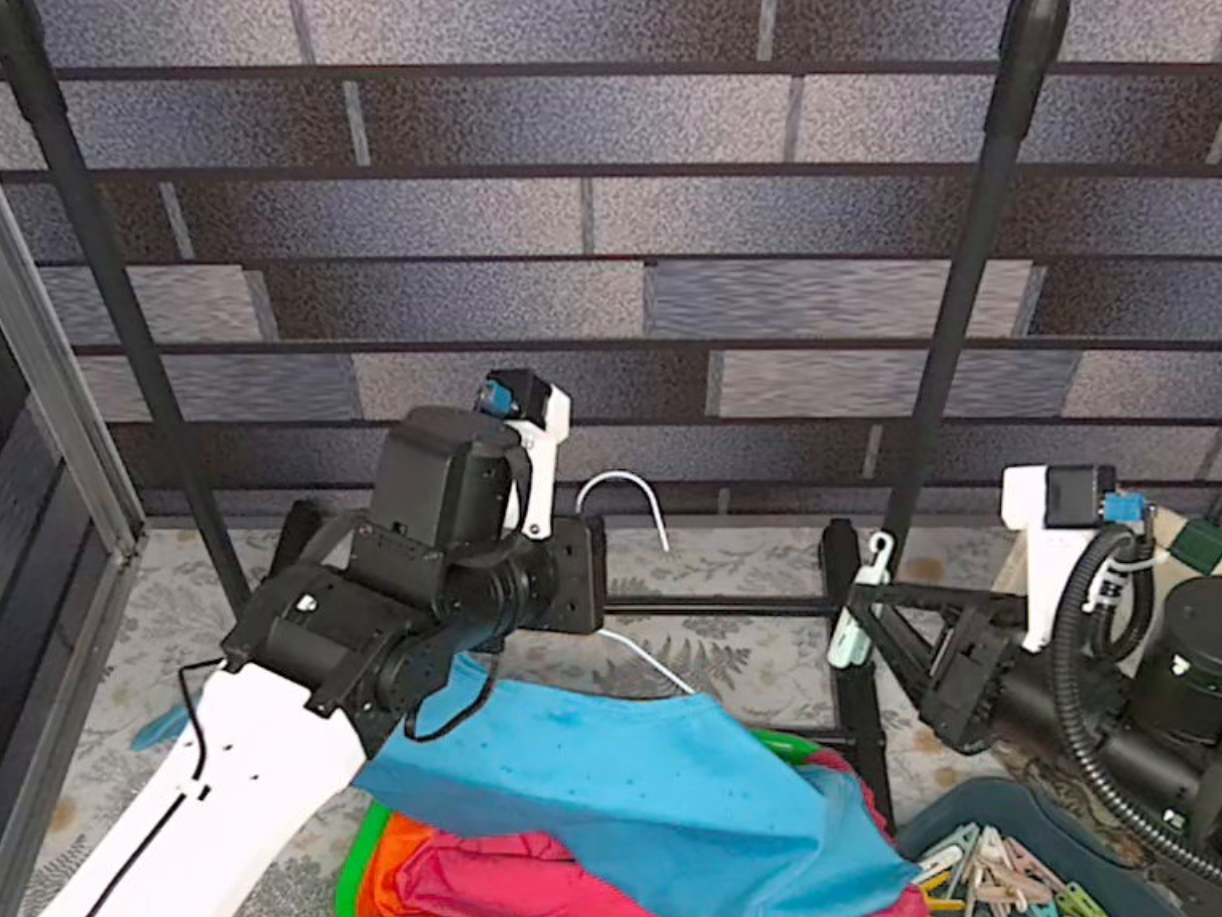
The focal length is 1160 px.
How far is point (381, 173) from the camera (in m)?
0.977
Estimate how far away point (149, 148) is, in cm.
95.6
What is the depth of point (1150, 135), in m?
0.955
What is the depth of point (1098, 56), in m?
0.908
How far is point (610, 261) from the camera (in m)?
1.048
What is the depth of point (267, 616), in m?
0.516
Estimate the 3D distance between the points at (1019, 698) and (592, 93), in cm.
63.0
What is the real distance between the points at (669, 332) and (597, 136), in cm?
20.3
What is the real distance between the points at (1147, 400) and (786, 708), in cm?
48.6
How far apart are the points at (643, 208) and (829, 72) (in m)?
0.186
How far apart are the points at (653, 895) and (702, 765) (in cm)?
16.2
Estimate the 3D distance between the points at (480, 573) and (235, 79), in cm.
56.3
